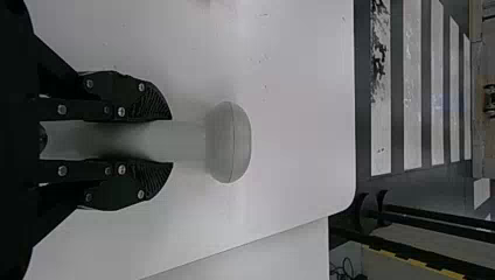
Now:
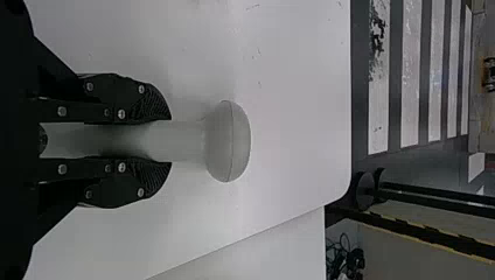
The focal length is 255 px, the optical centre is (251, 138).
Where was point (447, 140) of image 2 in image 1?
[451, 164]
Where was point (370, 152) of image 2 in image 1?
[373, 173]
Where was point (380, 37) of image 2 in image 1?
[381, 61]
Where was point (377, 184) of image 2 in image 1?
[381, 207]
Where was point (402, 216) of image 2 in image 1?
[406, 240]
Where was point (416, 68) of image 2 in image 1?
[417, 92]
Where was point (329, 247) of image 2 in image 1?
[332, 272]
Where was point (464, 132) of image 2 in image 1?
[467, 157]
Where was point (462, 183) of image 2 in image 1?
[468, 209]
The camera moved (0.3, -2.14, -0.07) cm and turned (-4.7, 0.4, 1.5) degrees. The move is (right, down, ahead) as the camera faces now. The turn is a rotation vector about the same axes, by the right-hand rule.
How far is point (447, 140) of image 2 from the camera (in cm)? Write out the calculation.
In image 1: (451, 164)
Lens distortion: small
Without the rotation = (451, 164) rotated by (4.7, -0.4, -1.5) degrees = (448, 138)
Shift in y = 138 - 140 = -2 px, too small to triangulate
Depth by eye ~ 380.6 cm
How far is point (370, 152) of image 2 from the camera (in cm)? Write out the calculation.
In image 1: (373, 173)
Lens distortion: small
Without the rotation = (373, 173) rotated by (4.7, -0.4, -1.5) degrees = (371, 149)
Shift in y = 149 - 152 = -3 px, too small to triangulate
Depth by eye ~ 215.2 cm
